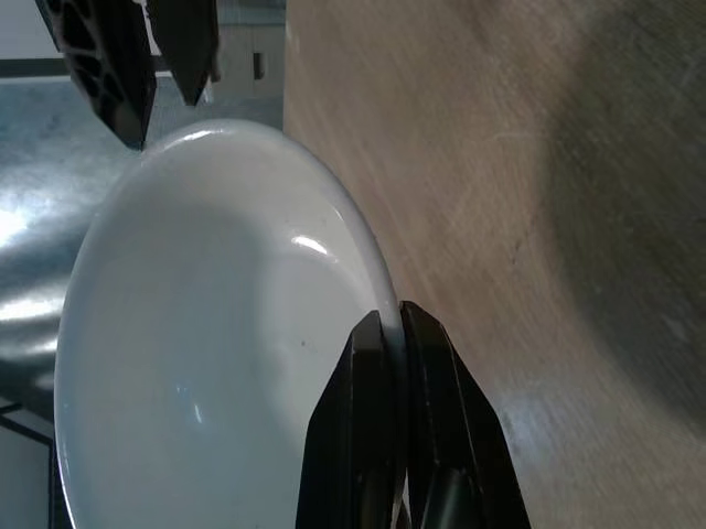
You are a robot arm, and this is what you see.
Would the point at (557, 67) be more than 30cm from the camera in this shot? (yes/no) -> no
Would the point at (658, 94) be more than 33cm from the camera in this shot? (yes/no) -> no
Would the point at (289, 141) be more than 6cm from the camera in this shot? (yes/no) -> yes
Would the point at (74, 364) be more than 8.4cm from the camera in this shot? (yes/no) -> yes
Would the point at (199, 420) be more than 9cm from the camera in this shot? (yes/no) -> yes
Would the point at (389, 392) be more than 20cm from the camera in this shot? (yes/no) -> no
